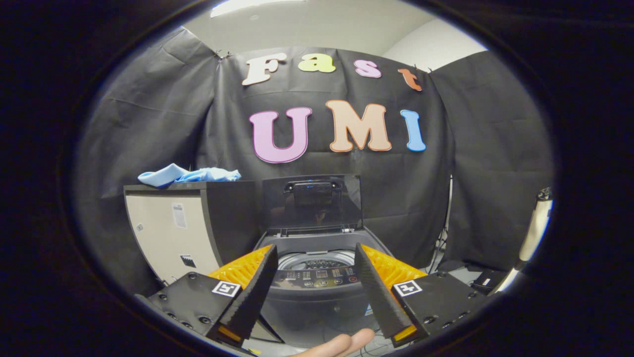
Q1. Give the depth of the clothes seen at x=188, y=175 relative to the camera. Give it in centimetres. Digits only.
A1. 23.9

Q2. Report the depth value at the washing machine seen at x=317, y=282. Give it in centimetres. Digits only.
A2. 28.4

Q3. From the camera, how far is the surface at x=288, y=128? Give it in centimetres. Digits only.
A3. 73.4

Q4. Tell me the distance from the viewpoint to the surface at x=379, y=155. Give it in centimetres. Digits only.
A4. 78.9

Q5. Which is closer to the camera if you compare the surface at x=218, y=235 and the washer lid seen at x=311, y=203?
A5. surface at x=218, y=235

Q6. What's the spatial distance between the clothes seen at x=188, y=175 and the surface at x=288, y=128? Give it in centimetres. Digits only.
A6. 58.5

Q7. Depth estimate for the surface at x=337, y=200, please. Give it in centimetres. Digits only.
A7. 56.6

